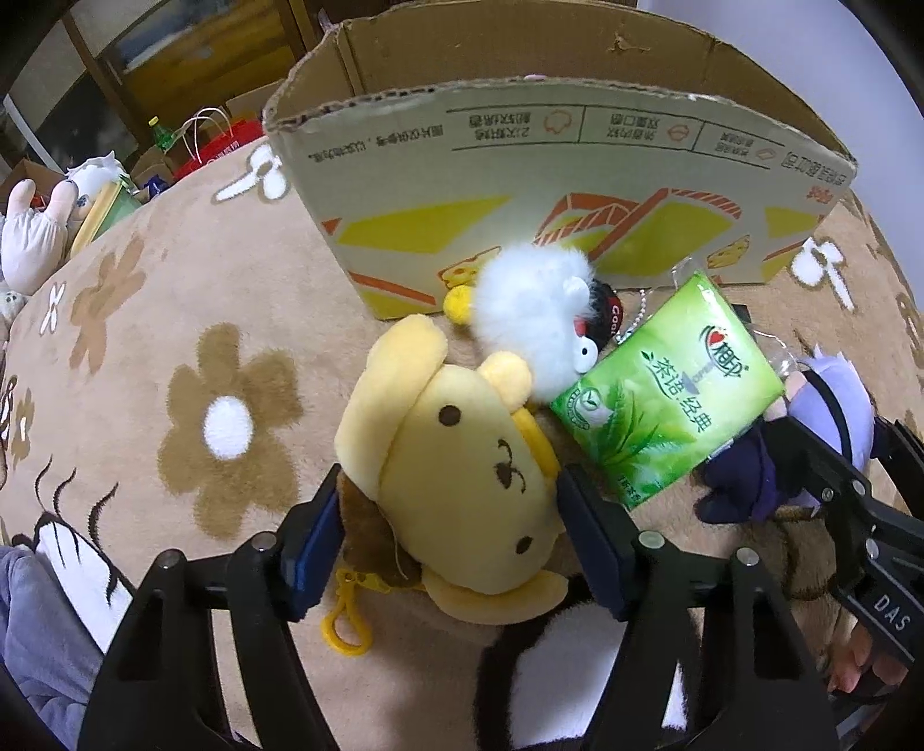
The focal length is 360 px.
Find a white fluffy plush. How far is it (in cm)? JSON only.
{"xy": [531, 293], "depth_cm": 11.5}
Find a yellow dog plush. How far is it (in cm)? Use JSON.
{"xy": [444, 457], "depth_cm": 9.8}
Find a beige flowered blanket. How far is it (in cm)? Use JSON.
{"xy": [184, 368], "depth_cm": 17.2}
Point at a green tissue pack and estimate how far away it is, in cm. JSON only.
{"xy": [691, 379], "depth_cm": 9.7}
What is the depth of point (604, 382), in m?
0.11
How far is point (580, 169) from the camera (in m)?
0.09
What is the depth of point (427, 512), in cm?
9.8
